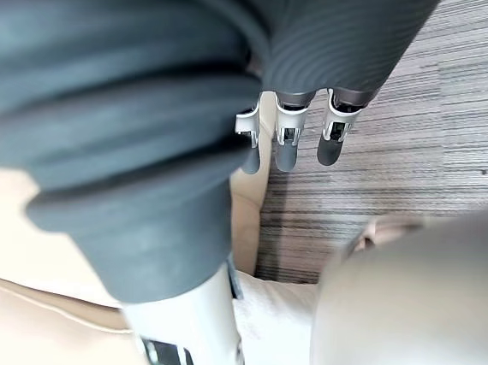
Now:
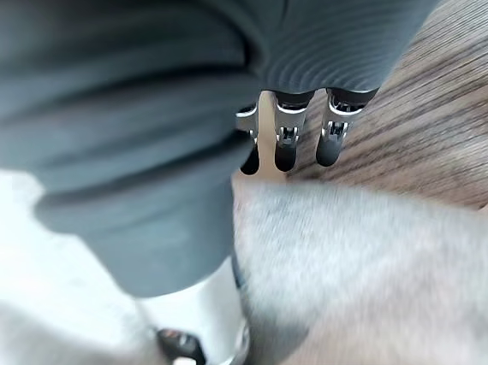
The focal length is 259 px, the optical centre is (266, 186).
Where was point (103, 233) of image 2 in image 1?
on the gripper
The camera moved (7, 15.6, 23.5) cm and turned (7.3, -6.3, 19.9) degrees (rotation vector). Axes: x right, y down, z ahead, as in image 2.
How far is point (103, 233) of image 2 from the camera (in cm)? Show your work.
Match in image 1: it moves with the camera, so can't triangulate
Depth by eye ~ 5.3 cm
